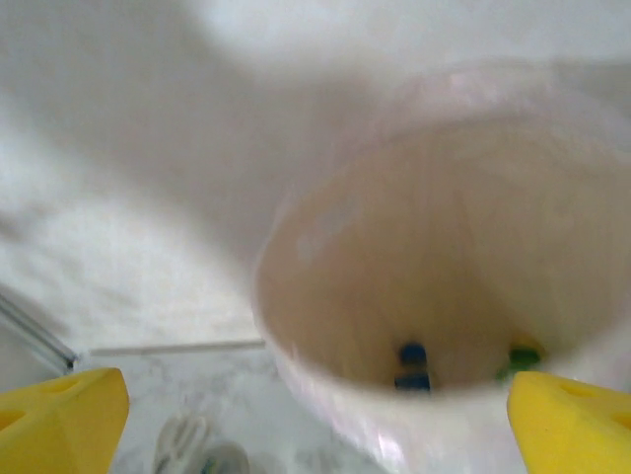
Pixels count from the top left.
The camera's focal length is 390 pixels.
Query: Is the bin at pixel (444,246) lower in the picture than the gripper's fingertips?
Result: no
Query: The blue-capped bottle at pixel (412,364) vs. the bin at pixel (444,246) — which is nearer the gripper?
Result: bin
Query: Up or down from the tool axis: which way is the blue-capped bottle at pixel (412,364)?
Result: down
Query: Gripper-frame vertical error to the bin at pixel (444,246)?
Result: down 110 mm
